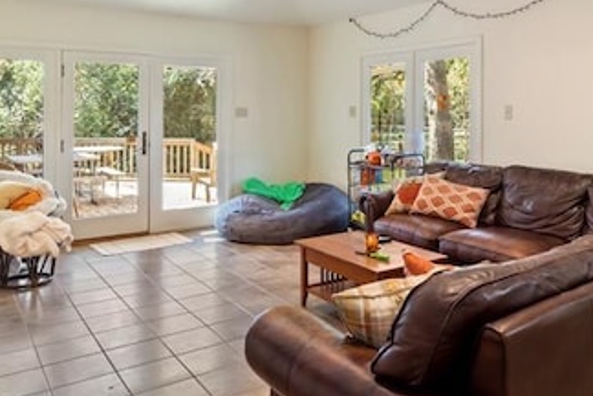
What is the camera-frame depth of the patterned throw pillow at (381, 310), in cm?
172.2
